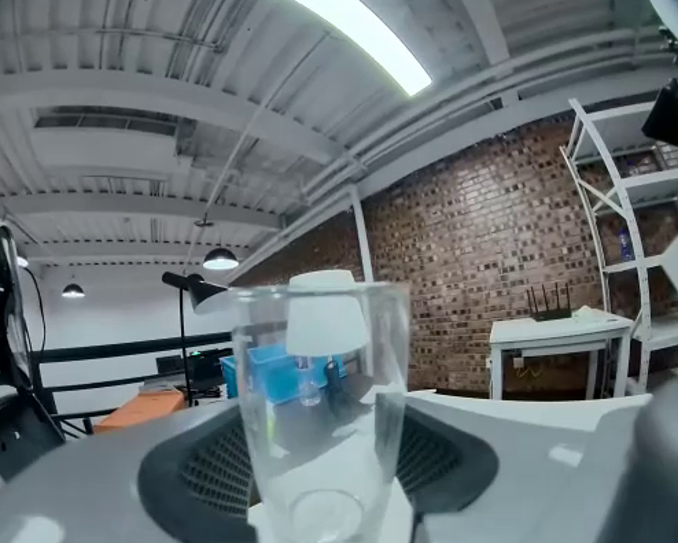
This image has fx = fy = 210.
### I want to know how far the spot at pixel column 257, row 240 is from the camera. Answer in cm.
I'd say 472.0 cm.

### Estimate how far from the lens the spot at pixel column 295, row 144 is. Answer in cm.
I'd estimate 192.8 cm.

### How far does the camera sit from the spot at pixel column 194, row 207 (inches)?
Close to 109.2 in.

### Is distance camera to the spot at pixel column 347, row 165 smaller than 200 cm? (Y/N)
N

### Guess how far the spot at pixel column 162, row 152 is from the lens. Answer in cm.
The camera is 144.8 cm from the spot at pixel column 162, row 152.

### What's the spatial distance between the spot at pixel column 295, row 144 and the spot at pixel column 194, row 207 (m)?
~2.014 m

